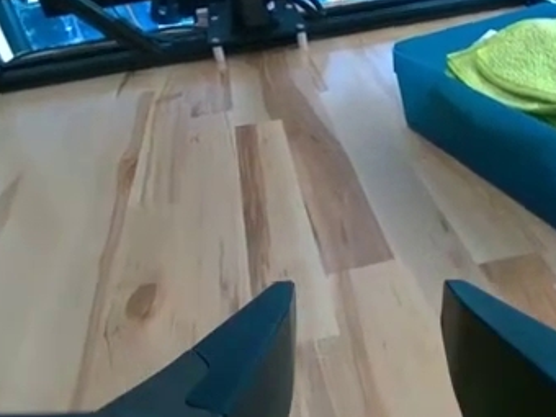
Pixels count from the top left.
distance the surface at x=286, y=36 to the surface at x=542, y=404: 66 cm
distance the surface at x=62, y=98 to the surface at x=350, y=22: 36 cm
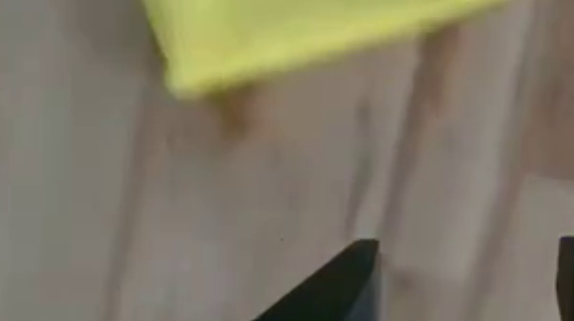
distance the surface at x=485, y=37 to the surface at x=58, y=134: 16 cm
distance the surface at x=328, y=174 to the surface at x=546, y=281: 11 cm
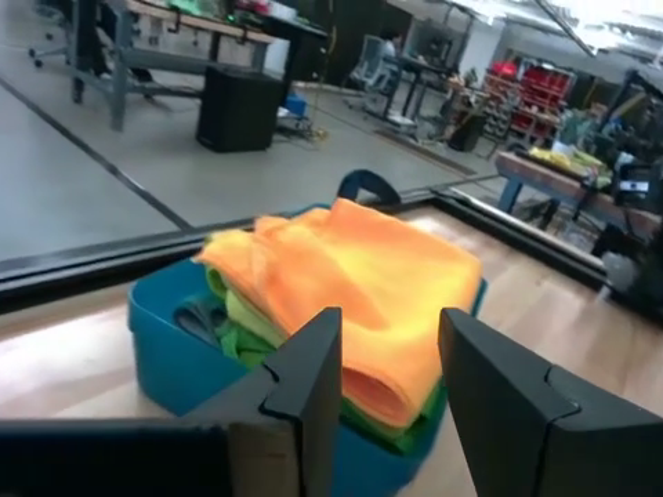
distance the surface at x=384, y=476 to the surface at x=0, y=115: 343 cm
distance the surface at x=380, y=256 to the surface at x=435, y=83: 520 cm
